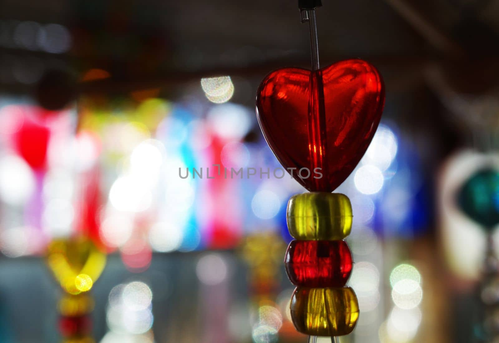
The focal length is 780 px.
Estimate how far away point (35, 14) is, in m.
0.249
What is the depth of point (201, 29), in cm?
25.4
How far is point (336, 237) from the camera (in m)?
0.109
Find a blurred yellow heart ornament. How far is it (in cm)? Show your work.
Location: (75, 263)
Opposite edges: (53, 240), (94, 282)
Size in pixels = √((94 − 53)² + (282 − 240)²) = 59 px
Real size ≈ 1.4 cm
Distance = focal length × real size ÷ size in pixels = 780 × 1.4 ÷ 59 = 18.5 cm
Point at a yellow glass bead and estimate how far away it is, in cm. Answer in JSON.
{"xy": [324, 311], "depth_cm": 10.8}
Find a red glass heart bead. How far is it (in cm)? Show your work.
Location: (321, 119)
Opposite edges: (283, 166), (367, 63)
Size in pixels = √((367 − 283)² + (166 − 63)²) = 133 px
Real size ≈ 1.9 cm
Distance = focal length × real size ÷ size in pixels = 780 × 1.9 ÷ 133 = 11.1 cm
